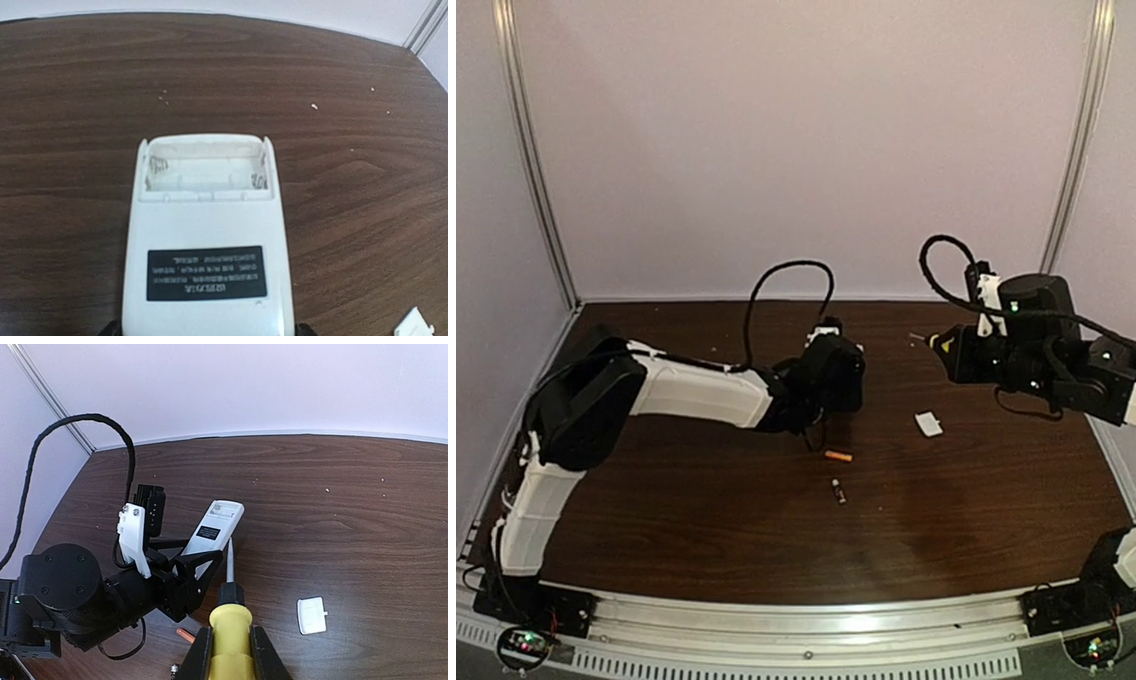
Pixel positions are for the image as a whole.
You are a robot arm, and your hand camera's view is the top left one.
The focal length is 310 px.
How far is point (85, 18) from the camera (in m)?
0.283
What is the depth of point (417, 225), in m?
0.218
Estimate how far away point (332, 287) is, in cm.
17.5
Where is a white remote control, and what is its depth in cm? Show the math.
Position in the image: (205, 262)
Endpoints: (126, 262), (288, 262)
Span in pixels = 288 - 126 = 162 px
True span ≈ 5.2 cm
Distance from the camera = focal length * true span / span in pixels = 310 * 5.2 / 162 = 10.0 cm
